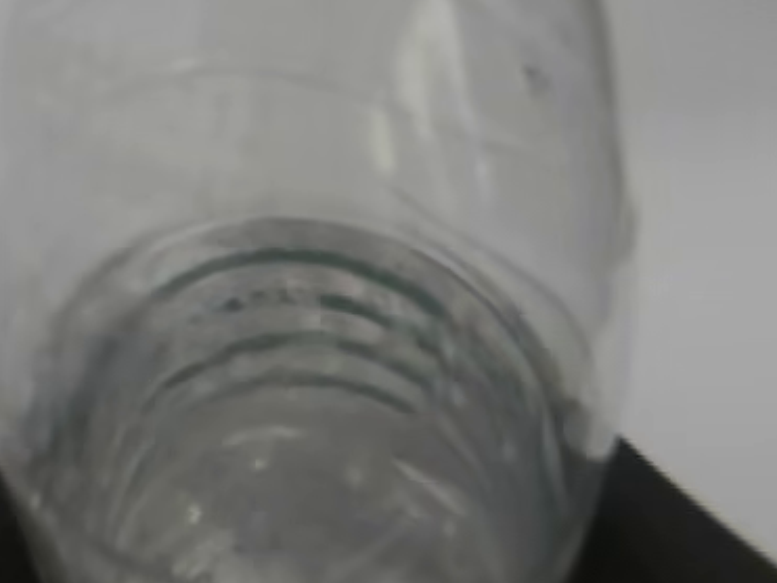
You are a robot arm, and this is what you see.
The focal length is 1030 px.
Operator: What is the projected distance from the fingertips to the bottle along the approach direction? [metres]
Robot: 0.121 m
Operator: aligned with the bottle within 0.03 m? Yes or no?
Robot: yes
